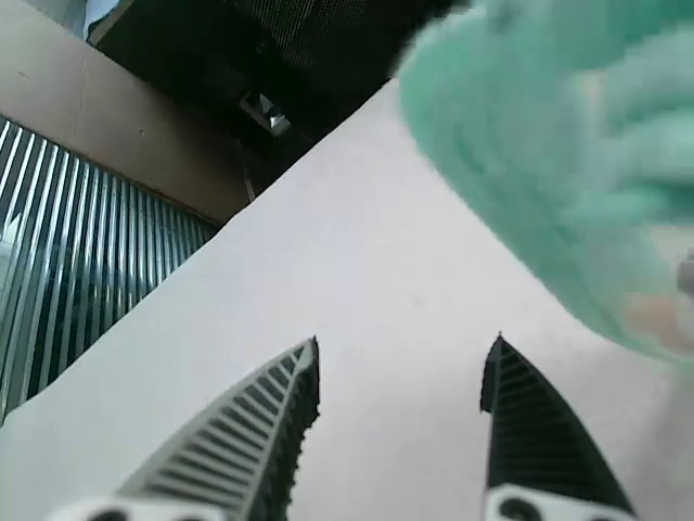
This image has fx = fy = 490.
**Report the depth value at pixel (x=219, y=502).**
About 8.6 cm from the camera.

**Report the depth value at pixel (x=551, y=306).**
About 21.8 cm from the camera.

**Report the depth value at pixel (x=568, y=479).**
About 8.8 cm from the camera.

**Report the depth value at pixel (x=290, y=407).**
About 10.5 cm from the camera.

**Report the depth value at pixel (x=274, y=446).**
About 9.5 cm from the camera.

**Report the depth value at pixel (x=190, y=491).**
About 8.9 cm from the camera.

